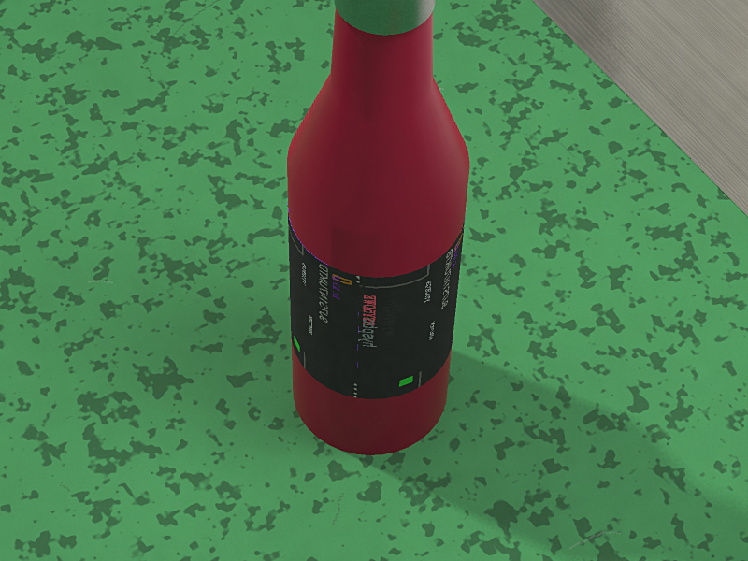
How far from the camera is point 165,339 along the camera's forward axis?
0.73 meters

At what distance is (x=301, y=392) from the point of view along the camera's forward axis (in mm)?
694

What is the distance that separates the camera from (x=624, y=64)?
4.578ft

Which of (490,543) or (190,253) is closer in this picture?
(490,543)

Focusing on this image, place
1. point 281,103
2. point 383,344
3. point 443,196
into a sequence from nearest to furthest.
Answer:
point 443,196
point 383,344
point 281,103

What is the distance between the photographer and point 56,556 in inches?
26.56

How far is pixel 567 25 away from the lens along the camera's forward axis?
1.44 metres

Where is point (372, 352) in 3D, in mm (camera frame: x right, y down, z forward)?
(0, 25, 645)

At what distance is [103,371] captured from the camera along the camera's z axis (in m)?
0.72

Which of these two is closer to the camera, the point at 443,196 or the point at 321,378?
the point at 443,196

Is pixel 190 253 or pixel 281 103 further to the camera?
pixel 281 103

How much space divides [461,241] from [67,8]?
286mm

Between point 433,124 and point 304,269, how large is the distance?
78 mm

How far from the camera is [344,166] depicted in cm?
57.9

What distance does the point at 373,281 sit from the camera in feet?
2.00

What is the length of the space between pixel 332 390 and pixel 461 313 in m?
0.09

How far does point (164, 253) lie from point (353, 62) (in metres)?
0.23

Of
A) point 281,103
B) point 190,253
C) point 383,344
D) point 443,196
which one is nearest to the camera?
point 443,196

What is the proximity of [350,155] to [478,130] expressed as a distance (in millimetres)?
229

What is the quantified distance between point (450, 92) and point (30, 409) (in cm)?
23.3

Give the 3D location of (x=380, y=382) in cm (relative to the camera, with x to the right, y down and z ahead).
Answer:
(0.2, 3.6, 66.1)

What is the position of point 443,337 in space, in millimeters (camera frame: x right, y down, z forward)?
(25, 20, 662)

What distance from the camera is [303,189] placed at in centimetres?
59.6
